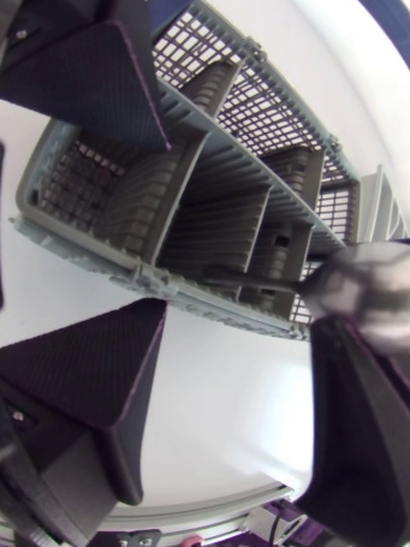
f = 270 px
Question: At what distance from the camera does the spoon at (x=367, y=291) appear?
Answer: 5.3 cm

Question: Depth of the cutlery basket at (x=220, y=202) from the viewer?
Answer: 18.4 cm

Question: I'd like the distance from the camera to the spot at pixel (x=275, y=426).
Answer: 35.5 cm

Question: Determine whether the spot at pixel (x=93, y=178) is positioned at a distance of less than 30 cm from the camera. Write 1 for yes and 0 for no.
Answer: 1

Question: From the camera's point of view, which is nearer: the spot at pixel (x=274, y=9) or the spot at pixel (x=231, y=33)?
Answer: The spot at pixel (x=231, y=33)

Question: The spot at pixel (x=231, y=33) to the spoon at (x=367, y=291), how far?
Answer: 16.7 cm

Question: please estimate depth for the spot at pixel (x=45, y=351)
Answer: 7.7 cm

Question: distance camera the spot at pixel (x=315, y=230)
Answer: 19.0 cm

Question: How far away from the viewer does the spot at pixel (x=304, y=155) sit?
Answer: 20.1 cm

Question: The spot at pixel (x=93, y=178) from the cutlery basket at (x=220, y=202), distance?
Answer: 9.9 cm

